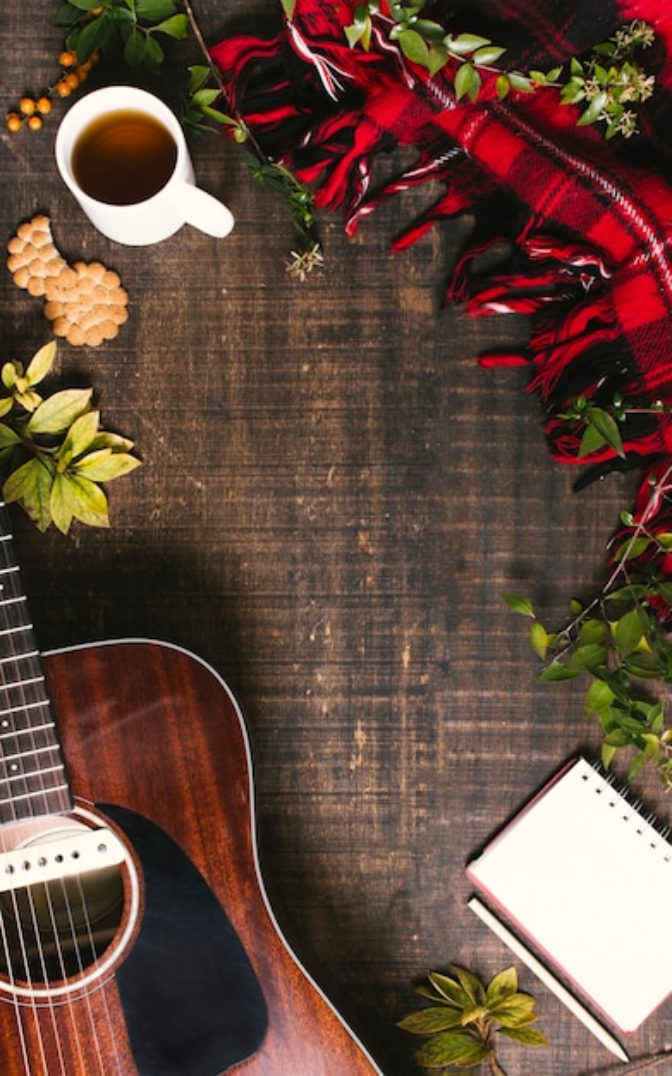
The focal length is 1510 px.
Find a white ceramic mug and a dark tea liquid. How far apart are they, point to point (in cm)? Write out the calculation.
White ceramic mug: at (155, 205), depth ≈ 96.7 cm
Dark tea liquid: at (124, 157), depth ≈ 98.3 cm
Gap in the image plane ≈ 4.1 cm
Depth gap = 98.3 − 96.7 = 1.6 cm
Total distance = √(gap in the image plane² + depth gap²) = √(4.1² + 1.6²) = 4.4 cm
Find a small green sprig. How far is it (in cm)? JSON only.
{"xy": [612, 81], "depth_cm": 98.1}
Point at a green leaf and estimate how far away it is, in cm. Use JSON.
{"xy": [452, 1051], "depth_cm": 103.8}
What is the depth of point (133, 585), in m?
1.044
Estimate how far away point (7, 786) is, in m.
0.937
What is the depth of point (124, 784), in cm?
95.9
